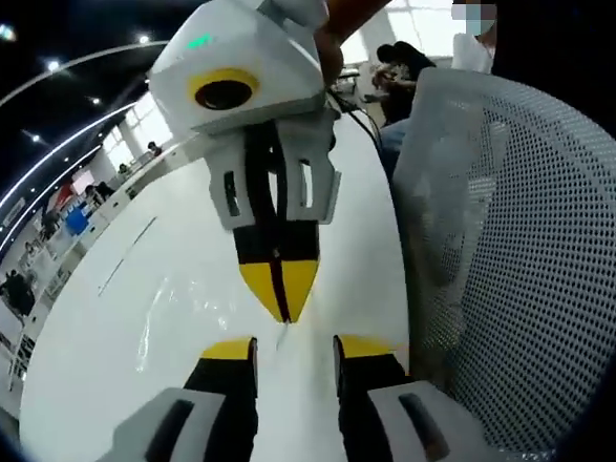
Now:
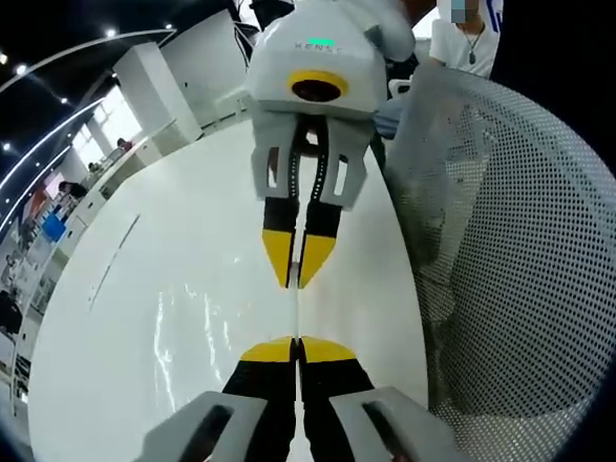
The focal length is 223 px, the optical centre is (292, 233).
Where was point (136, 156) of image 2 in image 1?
[165, 162]
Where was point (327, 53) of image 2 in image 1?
moved
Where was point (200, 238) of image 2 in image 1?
[208, 241]
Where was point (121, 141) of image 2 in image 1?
[151, 145]
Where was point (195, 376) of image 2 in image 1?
[178, 367]
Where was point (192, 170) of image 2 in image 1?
hidden
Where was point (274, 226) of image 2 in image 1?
moved
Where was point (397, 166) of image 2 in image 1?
[403, 177]
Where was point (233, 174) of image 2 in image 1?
hidden
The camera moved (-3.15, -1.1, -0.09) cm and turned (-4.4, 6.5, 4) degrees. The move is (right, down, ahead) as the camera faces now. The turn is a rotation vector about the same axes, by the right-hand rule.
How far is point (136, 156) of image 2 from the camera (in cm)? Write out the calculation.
In image 1: (165, 162)
Lens distortion: too large to triangulate
Depth ≈ 229.2 cm
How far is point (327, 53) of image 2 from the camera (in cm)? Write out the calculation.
In image 1: it moved, so can't triangulate
Depth ≈ 6.6 cm
